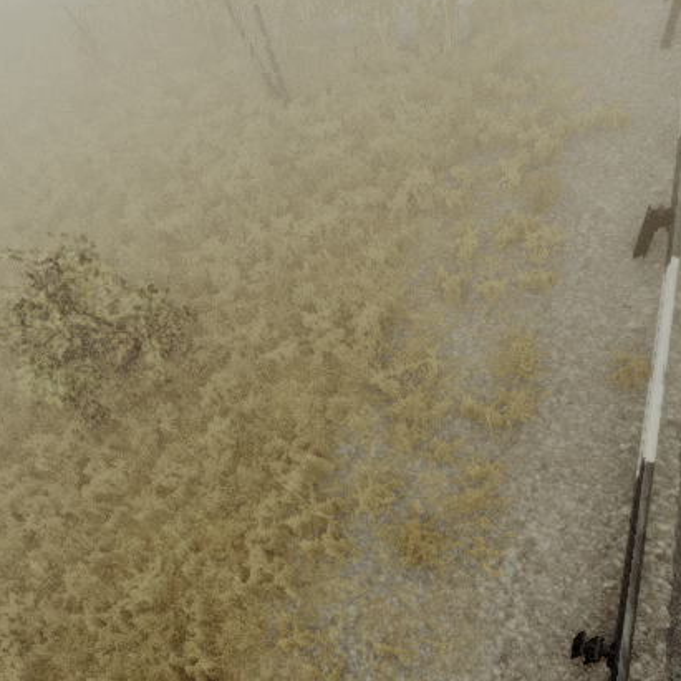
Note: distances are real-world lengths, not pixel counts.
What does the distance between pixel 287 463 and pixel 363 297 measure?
2588 mm

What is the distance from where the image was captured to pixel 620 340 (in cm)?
669

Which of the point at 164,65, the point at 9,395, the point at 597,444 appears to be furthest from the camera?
the point at 164,65

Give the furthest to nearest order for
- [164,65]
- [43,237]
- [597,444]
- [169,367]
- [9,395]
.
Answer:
[164,65], [43,237], [9,395], [169,367], [597,444]

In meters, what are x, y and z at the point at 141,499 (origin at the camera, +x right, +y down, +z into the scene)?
(-2.51, 2.01, 6.30)

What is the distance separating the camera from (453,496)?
528 centimetres

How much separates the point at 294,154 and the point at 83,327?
578cm

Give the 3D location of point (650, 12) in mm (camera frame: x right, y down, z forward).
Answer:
(5558, -5896, 10963)

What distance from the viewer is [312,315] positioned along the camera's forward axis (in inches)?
291

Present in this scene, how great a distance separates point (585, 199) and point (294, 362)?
4815 mm

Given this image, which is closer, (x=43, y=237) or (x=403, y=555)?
(x=403, y=555)

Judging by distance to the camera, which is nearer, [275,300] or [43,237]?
[275,300]

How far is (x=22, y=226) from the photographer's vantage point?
1143cm

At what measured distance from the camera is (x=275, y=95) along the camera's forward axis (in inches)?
475

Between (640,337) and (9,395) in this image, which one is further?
(9,395)

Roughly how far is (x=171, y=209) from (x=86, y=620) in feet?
23.7

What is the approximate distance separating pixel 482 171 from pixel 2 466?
8.62 m

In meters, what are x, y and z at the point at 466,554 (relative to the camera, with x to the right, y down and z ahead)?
(1.28, 2.22, 5.43)

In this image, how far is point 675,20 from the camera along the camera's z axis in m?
9.84

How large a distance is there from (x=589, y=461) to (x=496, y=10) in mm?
9807

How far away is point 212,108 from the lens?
1248 cm

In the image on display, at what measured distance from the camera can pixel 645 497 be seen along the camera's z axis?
4.89 metres

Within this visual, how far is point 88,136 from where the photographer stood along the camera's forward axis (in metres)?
12.6
